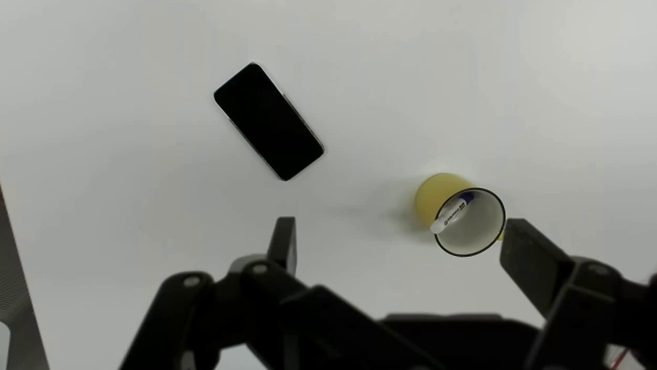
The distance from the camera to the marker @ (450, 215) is 0.481 meters.
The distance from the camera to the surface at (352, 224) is 0.564 meters.
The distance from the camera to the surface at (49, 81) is 0.451 meters.
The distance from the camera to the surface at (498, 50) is 0.509 meters.
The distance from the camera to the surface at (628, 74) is 0.545 meters.
